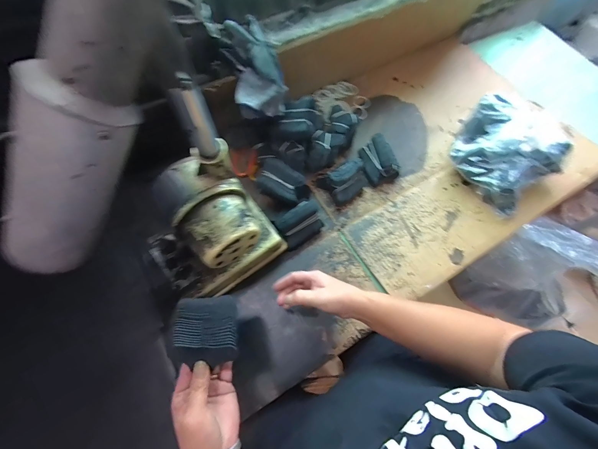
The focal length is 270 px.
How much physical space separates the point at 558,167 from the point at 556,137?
5.29 inches

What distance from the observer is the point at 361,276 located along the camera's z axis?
1.736 feet

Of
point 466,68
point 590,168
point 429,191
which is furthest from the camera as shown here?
point 466,68

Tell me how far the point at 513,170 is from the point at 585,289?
1.118 metres

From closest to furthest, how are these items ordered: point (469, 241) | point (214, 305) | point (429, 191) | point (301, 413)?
point (214, 305), point (301, 413), point (469, 241), point (429, 191)

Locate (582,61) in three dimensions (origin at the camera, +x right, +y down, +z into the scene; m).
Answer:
(0.788, -0.451, 0.739)

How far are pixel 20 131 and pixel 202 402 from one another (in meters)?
0.303

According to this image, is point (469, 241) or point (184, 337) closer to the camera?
point (184, 337)

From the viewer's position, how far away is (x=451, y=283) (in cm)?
123.3

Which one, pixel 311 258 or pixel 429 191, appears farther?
pixel 429 191

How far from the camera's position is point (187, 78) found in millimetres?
222

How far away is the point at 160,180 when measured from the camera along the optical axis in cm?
36.1

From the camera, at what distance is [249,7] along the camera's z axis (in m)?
0.561

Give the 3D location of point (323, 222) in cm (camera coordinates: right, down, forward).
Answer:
(5.4, -0.5, 57.9)

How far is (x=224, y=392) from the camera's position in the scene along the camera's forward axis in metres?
0.345

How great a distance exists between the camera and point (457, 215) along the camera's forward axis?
573 mm

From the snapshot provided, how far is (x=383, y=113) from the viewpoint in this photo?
726 mm

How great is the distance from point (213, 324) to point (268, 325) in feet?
0.623

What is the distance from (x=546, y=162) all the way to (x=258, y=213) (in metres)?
0.592

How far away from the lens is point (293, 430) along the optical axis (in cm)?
43.0

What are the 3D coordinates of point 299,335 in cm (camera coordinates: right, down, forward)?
(0.0, 20.6, 49.2)

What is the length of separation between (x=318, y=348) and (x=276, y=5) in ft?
2.358

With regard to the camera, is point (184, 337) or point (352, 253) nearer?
point (184, 337)
